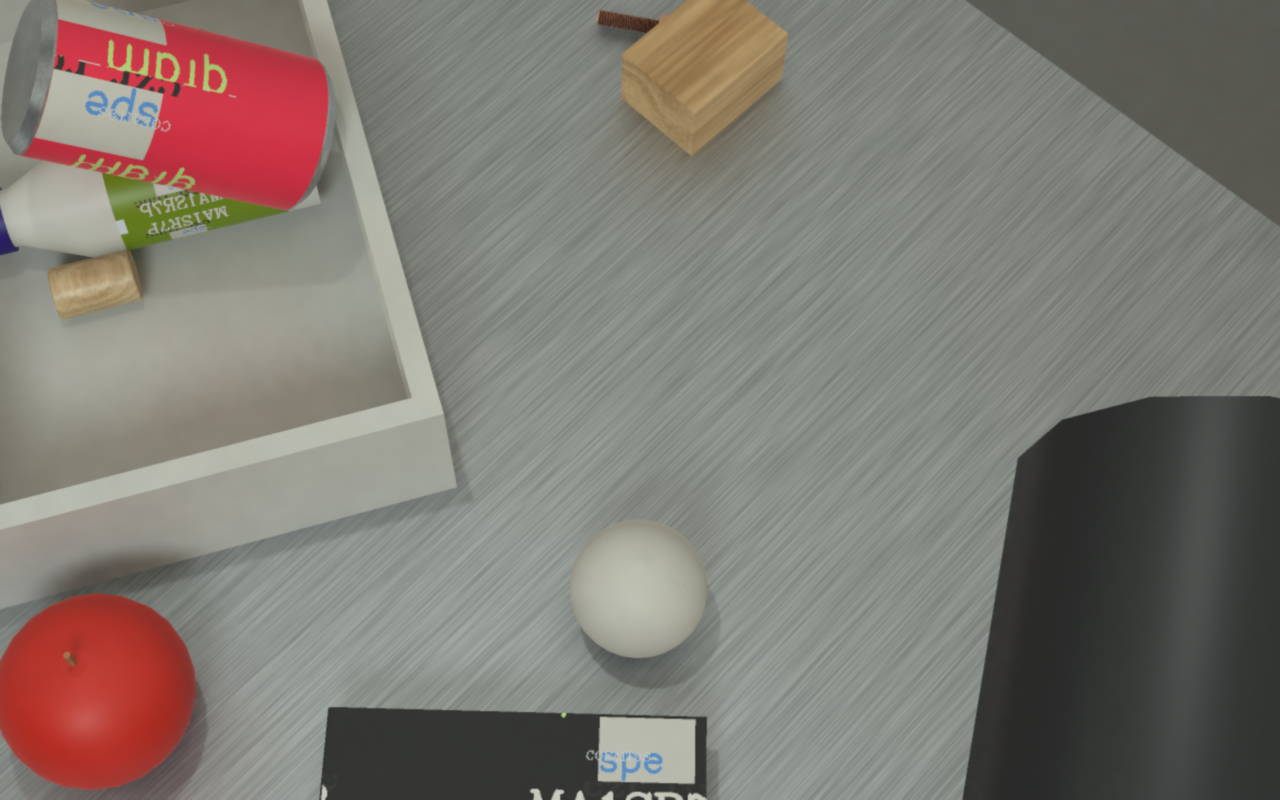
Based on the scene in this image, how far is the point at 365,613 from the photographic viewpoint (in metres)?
0.799

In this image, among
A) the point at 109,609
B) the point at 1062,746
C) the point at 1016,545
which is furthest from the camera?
the point at 109,609

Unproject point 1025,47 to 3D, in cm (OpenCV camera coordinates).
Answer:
(19.1, -17.5, 93.3)

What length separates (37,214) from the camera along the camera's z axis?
32.71 inches

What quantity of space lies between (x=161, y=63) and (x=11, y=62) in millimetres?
70

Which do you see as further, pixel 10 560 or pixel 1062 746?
pixel 10 560

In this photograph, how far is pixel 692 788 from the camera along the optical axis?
2.429 ft

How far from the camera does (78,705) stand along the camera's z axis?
2.329ft

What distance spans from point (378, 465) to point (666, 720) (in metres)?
0.159

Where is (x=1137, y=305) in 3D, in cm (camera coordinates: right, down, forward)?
(23.0, -4.4, 87.0)

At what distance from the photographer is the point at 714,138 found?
90.7 cm

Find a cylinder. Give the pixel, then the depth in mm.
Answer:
(94,284), 838 mm

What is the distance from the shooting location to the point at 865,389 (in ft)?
2.787

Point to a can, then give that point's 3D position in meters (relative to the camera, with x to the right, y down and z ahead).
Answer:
(166, 104), at (-0.188, -0.117, 0.747)

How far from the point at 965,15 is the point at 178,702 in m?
0.506

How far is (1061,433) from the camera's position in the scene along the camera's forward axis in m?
0.339

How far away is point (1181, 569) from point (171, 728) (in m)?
0.513

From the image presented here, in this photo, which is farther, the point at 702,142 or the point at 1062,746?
the point at 702,142

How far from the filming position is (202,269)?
2.845 ft
